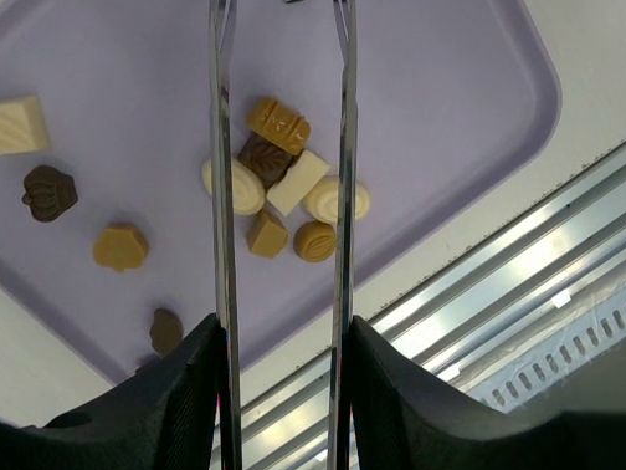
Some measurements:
(1) Before the grasp: does the dark brown oval chocolate at pixel 51,193 fit within a 4 centimetres grip aperture?
Solution: yep
(2) What's the camera's distance to the cream cube at pixel 13,123 (centimetres)? Roughly is fine. Say it as you would aloud.
Solution: twenty-three centimetres
